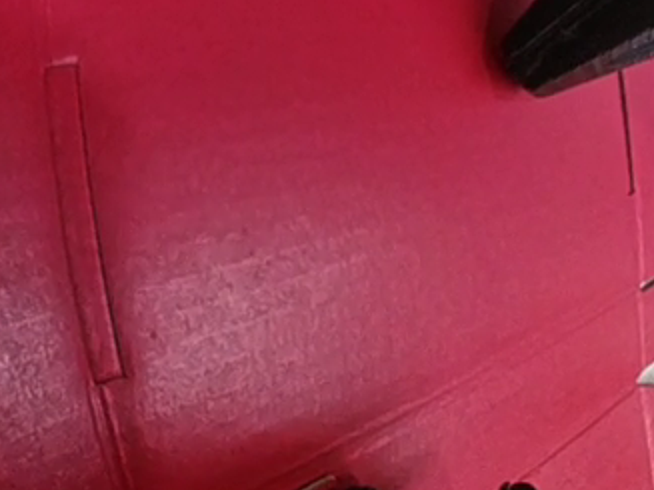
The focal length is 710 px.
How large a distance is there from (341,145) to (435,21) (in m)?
0.028

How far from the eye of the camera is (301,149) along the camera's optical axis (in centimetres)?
9.4

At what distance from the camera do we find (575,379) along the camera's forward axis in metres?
0.140

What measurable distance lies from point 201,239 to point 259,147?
0.014 metres

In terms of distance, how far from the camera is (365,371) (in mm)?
103

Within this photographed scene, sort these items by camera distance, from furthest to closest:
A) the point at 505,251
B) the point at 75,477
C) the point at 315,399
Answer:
the point at 505,251, the point at 315,399, the point at 75,477

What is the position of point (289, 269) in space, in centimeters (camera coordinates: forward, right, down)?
(9.3, -0.5, 0.3)

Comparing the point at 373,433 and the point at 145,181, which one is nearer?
the point at 145,181

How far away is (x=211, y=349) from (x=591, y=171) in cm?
9.1

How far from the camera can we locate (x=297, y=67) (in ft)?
0.302

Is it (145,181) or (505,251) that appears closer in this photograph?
(145,181)

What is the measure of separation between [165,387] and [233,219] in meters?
0.022

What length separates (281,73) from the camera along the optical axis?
0.091 meters

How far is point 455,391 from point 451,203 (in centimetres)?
3.2

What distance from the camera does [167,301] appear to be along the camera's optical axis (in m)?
0.082

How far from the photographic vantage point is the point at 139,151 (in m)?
0.079

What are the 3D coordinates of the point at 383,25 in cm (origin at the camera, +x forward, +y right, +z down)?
(10.1, 0.8, -3.3)

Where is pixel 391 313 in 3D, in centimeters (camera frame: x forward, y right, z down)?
(10.6, 0.9, 1.0)

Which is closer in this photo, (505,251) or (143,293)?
(143,293)

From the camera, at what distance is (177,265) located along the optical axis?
0.083 metres

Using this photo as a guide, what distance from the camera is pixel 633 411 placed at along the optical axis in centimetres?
15.7

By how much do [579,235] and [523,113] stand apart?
0.100 feet

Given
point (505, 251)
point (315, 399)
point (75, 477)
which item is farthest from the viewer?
point (505, 251)
